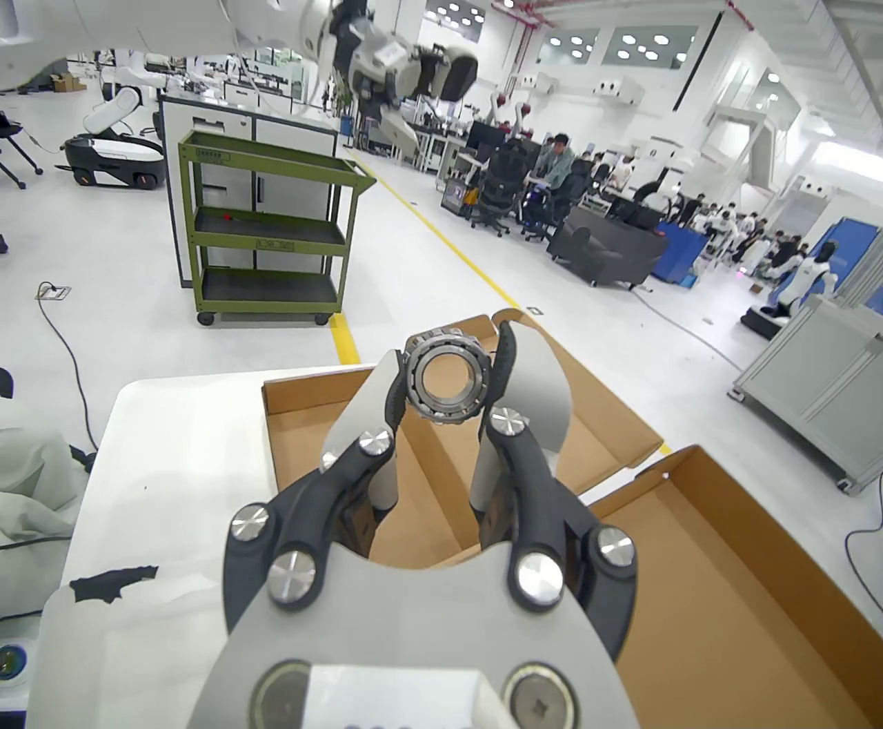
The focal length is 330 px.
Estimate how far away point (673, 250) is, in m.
3.24
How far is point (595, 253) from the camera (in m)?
2.79
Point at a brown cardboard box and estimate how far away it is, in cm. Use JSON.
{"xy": [740, 634], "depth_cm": 25.0}
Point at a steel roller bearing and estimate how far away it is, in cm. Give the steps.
Position in the image: (437, 342)
Edge pixels: (447, 328), (447, 422)
Size in pixels = 422 - 328 = 94 px
True size ≈ 3.6 cm
Distance from the camera = focal length × true size / size in pixels = 330 × 3.6 / 94 = 12.6 cm
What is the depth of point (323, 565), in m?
0.06
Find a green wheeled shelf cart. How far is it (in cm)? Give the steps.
Position in the image: (219, 287)
Edge pixels: (251, 313), (279, 147)
Size in pixels = √((279 - 251)² + (313 - 147)²) = 168 px
True size ≈ 71.6 cm
Distance from the camera = focal length × true size / size in pixels = 330 × 71.6 / 168 = 140.6 cm
